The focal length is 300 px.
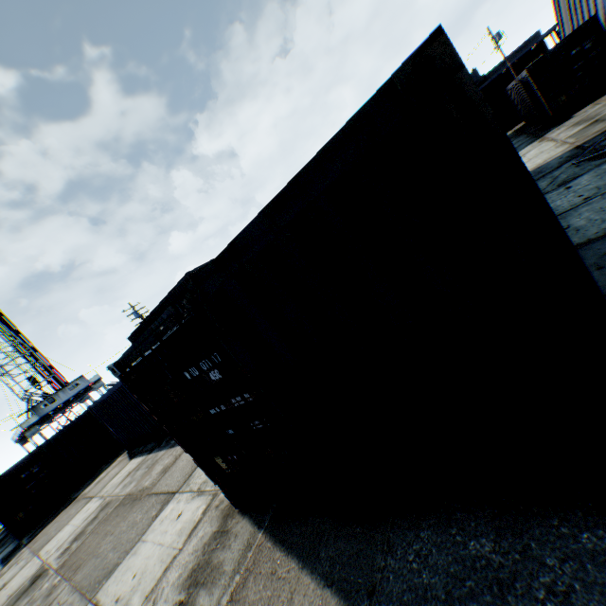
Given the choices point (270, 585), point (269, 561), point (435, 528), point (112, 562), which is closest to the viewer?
point (435, 528)

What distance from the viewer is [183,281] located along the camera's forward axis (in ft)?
64.8

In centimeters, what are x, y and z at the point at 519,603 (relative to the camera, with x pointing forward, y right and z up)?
(195, 139, -193)

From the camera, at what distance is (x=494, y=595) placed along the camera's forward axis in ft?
6.75

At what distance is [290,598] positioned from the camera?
3.00 metres

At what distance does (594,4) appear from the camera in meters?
19.5

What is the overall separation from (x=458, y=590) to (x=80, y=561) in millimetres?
9278

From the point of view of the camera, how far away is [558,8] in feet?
84.2

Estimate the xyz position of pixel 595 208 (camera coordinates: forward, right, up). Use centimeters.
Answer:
(553, 533, 172)

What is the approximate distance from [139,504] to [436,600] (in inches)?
332

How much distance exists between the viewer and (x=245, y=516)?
4582 millimetres

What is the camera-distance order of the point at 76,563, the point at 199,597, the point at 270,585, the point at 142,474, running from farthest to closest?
the point at 142,474
the point at 76,563
the point at 199,597
the point at 270,585

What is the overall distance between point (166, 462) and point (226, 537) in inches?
247

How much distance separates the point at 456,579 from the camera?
226 cm

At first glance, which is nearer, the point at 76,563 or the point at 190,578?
the point at 190,578

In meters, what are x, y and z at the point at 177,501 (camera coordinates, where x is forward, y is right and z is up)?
(6.61, -2.74, -4.33)

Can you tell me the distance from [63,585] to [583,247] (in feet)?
40.3

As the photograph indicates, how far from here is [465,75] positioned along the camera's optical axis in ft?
4.29

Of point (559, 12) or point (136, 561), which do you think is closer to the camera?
point (136, 561)

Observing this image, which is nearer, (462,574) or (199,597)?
(462,574)

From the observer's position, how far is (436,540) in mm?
2578

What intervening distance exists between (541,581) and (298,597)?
215cm

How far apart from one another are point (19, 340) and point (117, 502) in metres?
50.6
